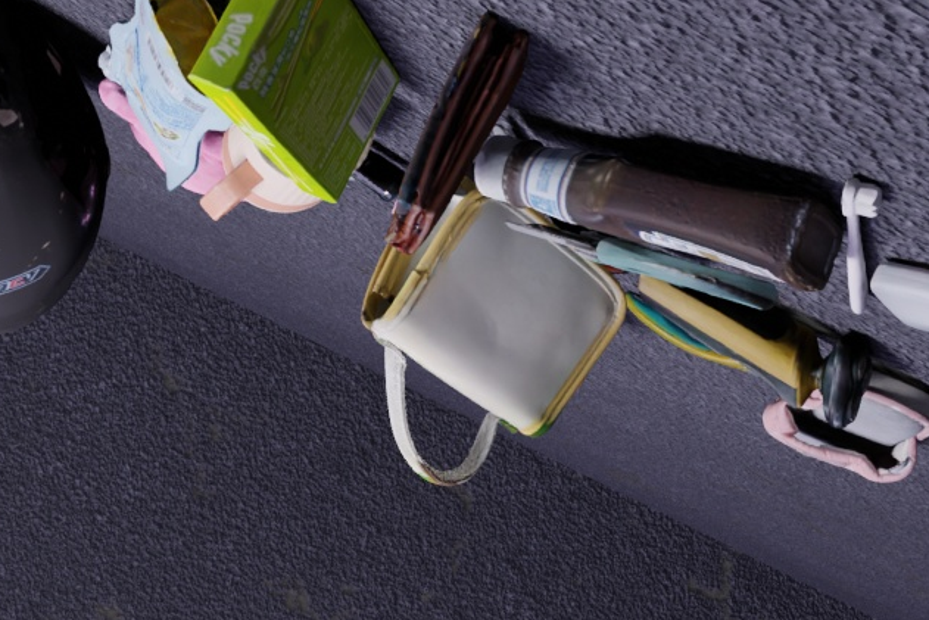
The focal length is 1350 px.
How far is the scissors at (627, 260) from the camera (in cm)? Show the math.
Edges: (508, 223), (778, 300)
True size across the line of sight ~ 16.3 cm
Apparent size = sqrt((778 - 508)**2 + (300 - 223)**2) = 281 px
Distance = focal length * true size / apparent size = 1350 * 16.3 / 281 = 78.3 cm
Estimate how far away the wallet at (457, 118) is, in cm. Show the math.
Edges: (514, 25), (391, 246)
True size across the line of sight ~ 12.6 cm
Apparent size = sqrt((514 - 391)**2 + (246 - 25)**2) = 253 px
Distance = focal length * true size / apparent size = 1350 * 12.6 / 253 = 67.2 cm
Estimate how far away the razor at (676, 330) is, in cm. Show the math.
Edges: (626, 295), (744, 372)
True size across the line of sight ~ 10.6 cm
Apparent size = sqrt((744 - 626)**2 + (372 - 295)**2) = 141 px
Distance = focal length * true size / apparent size = 1350 * 10.6 / 141 = 101.5 cm
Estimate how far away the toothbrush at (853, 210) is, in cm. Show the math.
Edges: (870, 181), (851, 310)
True size across the line of sight ~ 6.6 cm
Apparent size = sqrt((870 - 851)**2 + (310 - 181)**2) = 130 px
Distance = focal length * true size / apparent size = 1350 * 6.6 / 130 = 68.5 cm
